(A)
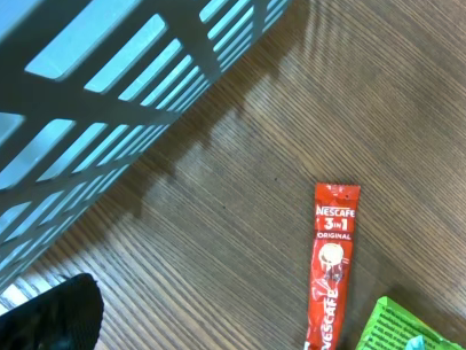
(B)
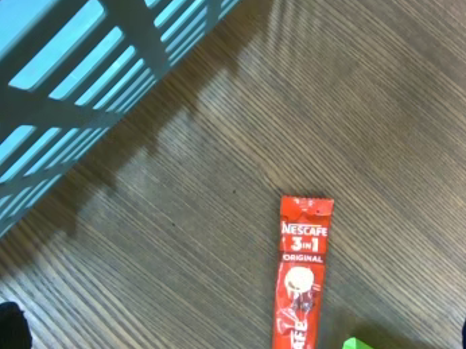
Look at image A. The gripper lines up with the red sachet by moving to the right.
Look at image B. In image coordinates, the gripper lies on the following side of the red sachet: left.
